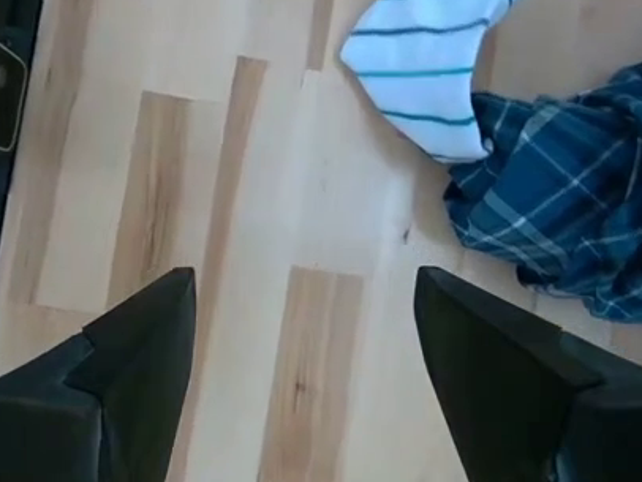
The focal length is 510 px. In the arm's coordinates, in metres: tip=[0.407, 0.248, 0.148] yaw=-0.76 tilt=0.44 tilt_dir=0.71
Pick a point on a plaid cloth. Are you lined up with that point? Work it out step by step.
Plaid cloth: at (604, 199)
Going straight down, the gripper lands at: (260, 265)
Gap right in the picture ≈ 0.134 m
Gap up in the picture ≈ 0.028 m
Picture right, in the arm's axes = (cos(yaw), sin(yaw)) = (cos(-0.76), sin(-0.76)) = (0.725, -0.689)
Picture up, in the arm's axes = (-sin(yaw), cos(yaw)) = (0.689, 0.725)
Move = gap right * picture right + gap up * picture up = 0.134 * (0.725, -0.689) + 0.028 * (0.689, 0.725) = (0.116, -0.072) m
Goal = tip + move = (0.407, 0.248) + (0.116, -0.072) = (0.523, 0.176) m
Length of the move = sqrt(0.116^2 + (-0.072)^2) = 0.137 m
Lined up (within 0.02 m)? 0.137 >= 0.02, so no
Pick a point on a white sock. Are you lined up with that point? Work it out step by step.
White sock: at (411, 48)
Going straight down, the gripper lands at: (260, 265)
Gap right in the picture ≈ 0.065 m
Gap up in the picture ≈ 0.099 m
Picture right, in the arm's axes = (cos(yaw), sin(yaw)) = (cos(-0.76), sin(-0.76)) = (0.725, -0.689)
Picture up, in the arm's axes = (-sin(yaw), cos(yaw)) = (0.689, 0.725)
Move = gap right * picture right + gap up * picture up = 0.065 * (0.725, -0.689) + 0.099 * (0.689, 0.725) = (0.115, 0.027) m
Goal = tip + move = (0.407, 0.248) + (0.115, 0.027) = (0.522, 0.275) m
Length of the move = sqrt(0.115^2 + 0.027^2) = 0.118 m
Lined up (within 0.02 m)? 0.118 >= 0.02, so no
